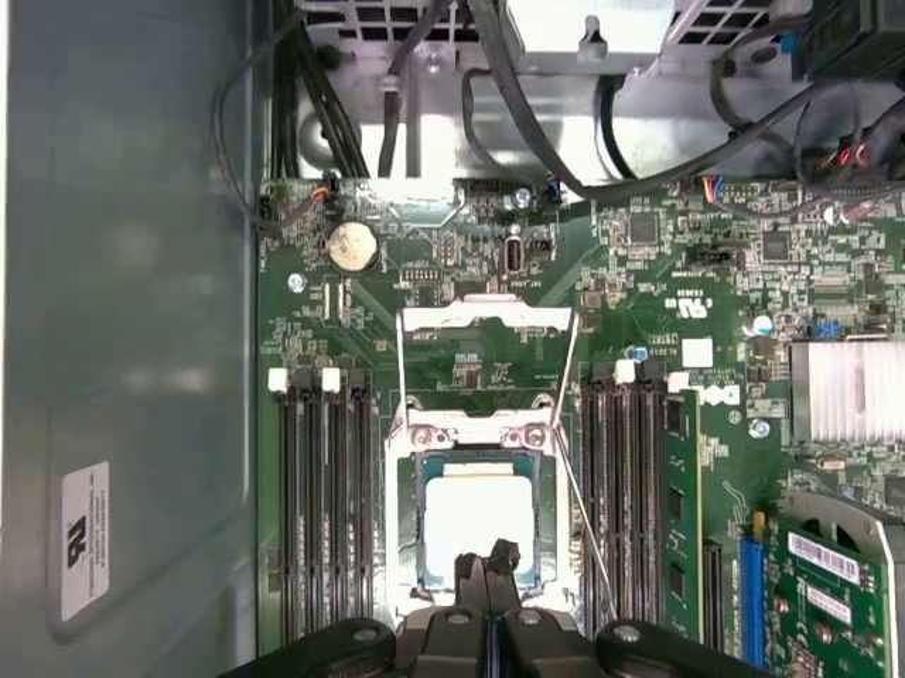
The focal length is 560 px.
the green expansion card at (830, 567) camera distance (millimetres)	188
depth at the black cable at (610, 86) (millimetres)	250
